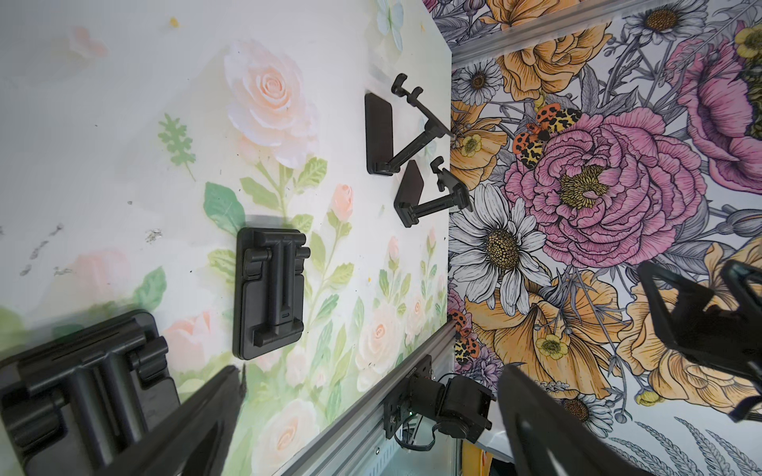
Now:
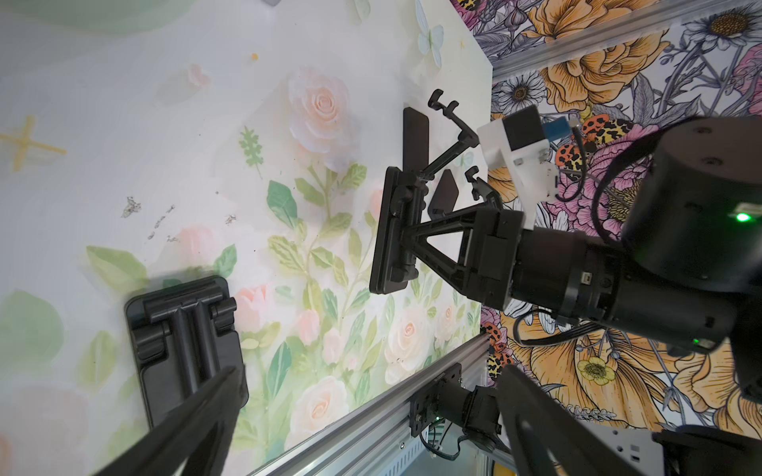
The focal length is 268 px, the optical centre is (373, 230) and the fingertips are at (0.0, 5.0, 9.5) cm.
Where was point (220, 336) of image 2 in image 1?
[146, 389]
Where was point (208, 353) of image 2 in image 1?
[128, 415]
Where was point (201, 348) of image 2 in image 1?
[116, 410]
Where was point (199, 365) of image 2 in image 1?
[116, 433]
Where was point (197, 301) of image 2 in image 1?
[105, 353]
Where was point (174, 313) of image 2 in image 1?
[68, 375]
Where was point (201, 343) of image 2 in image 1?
[117, 405]
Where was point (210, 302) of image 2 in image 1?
[128, 350]
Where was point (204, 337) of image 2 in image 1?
[121, 396]
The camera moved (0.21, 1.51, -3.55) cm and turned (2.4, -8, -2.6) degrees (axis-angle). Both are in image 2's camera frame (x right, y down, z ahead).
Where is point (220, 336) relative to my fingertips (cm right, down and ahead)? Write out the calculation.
Match in image 1: (146, 389)
Lens distortion: small
Without the rotation = (146, 389) rotated by (-2.4, 8, 2.6) degrees = (193, 378)
Disparity in y = 378 - 336 = 42 px
Pixels from centre = 378 - 230 = 148 px
Depth = (focal length * move down - pixels from centre * move ahead) / disparity = (268 * 1.51 - 148 * (-3.55)) / 42 = (404.68 - (-525.4)) / 42 = 930.08 / 42 = 22.1 cm
Right of the camera: about -12.6 cm
Down from the camera: about 8.2 cm
From the fingertips = (right, down, depth) - fingertips = (-12.6, 8.2, 22.1) - (0.0, 5.0, 9.5) = (-12.6, 3.2, 12.6) cm
If I closed now, would that point be between the fingertips? no
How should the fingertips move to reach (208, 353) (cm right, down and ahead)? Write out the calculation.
Match in image 1: (128, 415)
Lens distortion: small
Without the rotation = (128, 415) rotated by (-2.4, 8, 2.6) degrees = (177, 401)
Disparity in y = 401 - 353 = 48 px
Pixels from centre = 401 - 230 = 171 px
Depth = (focal length * move down - pixels from centre * move ahead) / disparity = (268 * 1.51 - 171 * (-3.55)) / 48 = (404.68 - (-607.05)) / 48 = 1011.73 / 48 = 21.1 cm
Right of the camera: about -13.0 cm
Down from the camera: about 9.1 cm
From the fingertips = (right, down, depth) - fingertips = (-13.0, 9.1, 21.1) - (0.0, 5.0, 9.5) = (-13.0, 4.1, 11.6) cm
If I closed now, would that point be between the fingertips? no
